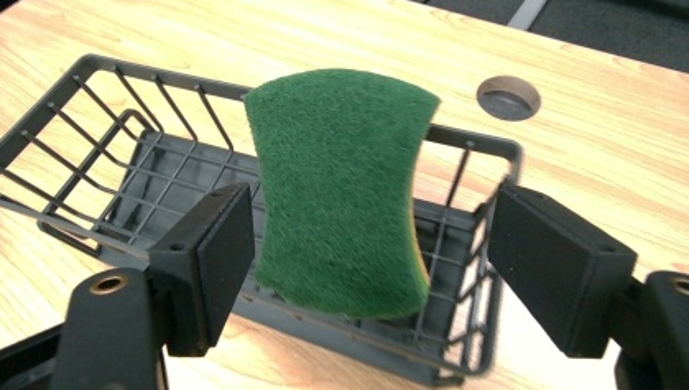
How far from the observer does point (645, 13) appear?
4.183ft

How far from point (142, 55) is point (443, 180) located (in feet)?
1.031

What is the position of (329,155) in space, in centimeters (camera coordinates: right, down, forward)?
(-0.6, -1.5, 13.6)

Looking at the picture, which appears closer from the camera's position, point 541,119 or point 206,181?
point 206,181

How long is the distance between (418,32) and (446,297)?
0.843ft

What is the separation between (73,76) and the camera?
7.43 inches

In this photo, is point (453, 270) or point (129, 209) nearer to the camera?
point (453, 270)

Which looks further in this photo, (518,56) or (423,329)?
(518,56)

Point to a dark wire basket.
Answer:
(119, 71)

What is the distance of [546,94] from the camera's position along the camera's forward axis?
0.288 meters

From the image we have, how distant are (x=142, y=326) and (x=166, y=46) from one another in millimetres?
376

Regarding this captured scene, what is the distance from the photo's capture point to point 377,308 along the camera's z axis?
0.464 feet

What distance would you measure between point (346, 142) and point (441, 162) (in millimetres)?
149

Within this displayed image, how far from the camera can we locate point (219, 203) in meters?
0.084

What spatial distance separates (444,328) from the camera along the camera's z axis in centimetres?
18.5

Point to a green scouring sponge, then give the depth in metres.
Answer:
(341, 186), 0.137 metres

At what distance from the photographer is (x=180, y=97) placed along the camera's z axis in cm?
31.8

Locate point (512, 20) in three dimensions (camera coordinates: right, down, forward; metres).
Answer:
(0.589, -0.613, 1.248)

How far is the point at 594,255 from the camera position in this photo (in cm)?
6.4
